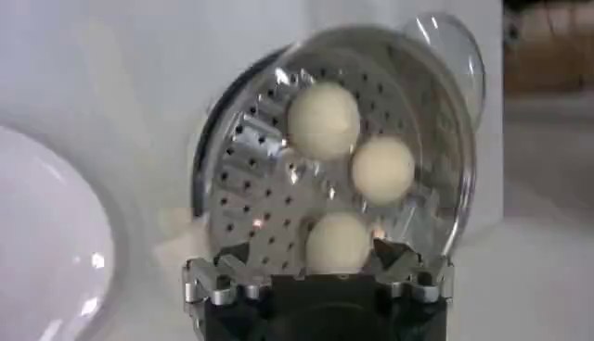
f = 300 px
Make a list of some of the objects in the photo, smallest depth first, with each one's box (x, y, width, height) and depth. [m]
1. white ball: [288, 82, 72, 78]; 0.278 m
2. metal steamer basket: [183, 27, 292, 311]; 0.310 m
3. white ball: [305, 212, 66, 62]; 0.318 m
4. white ball: [352, 136, 63, 69]; 0.319 m
5. white plate: [0, 127, 114, 214]; 0.354 m

